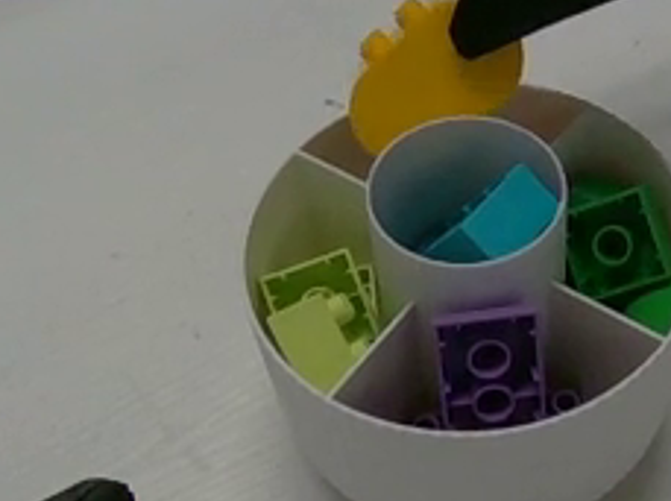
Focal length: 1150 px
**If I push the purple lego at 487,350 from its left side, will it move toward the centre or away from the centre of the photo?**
Away from the centre

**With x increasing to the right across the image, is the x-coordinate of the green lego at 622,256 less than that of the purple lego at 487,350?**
No

